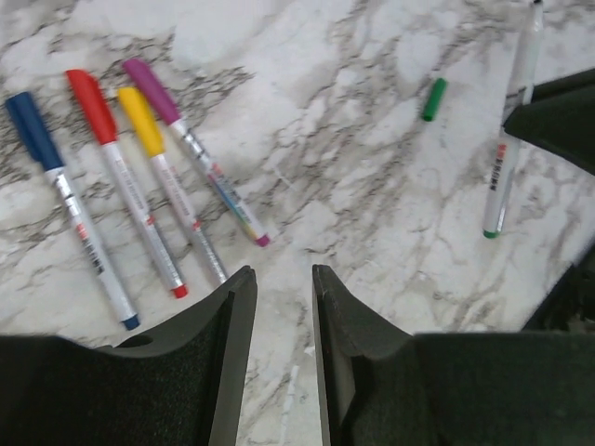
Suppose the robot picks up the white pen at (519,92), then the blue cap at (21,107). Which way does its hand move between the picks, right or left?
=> left
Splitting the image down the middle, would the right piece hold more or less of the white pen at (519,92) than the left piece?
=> more
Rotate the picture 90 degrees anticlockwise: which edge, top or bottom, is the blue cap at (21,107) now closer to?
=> bottom
